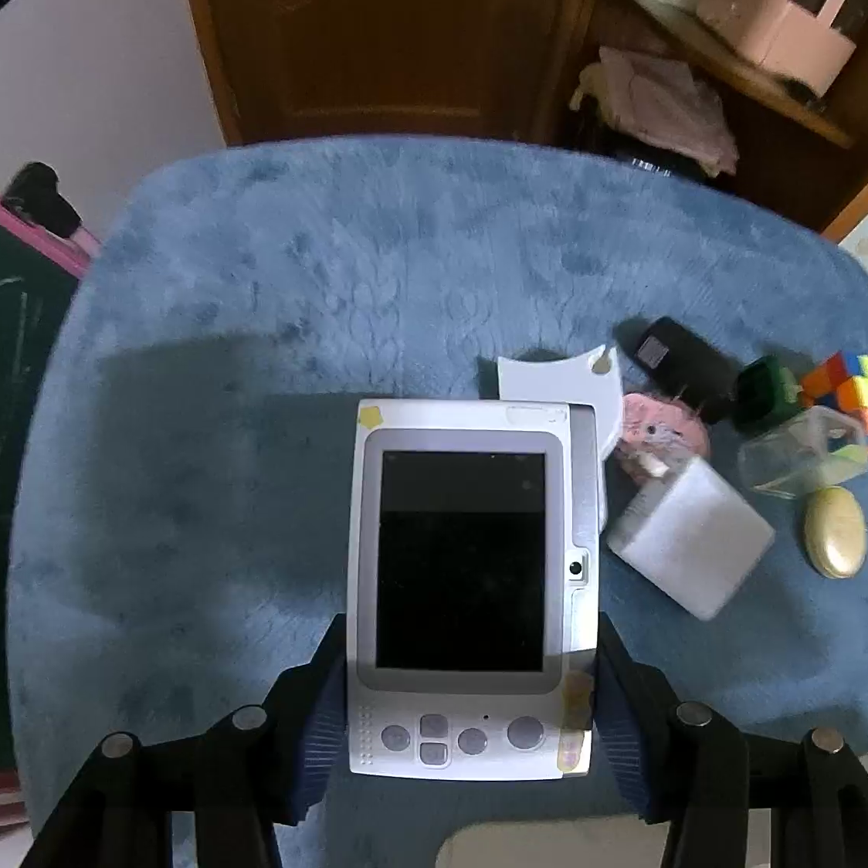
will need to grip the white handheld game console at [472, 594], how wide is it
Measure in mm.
I'd estimate 54 millimeters.

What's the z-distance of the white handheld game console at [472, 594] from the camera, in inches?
I'd say 3.9 inches.

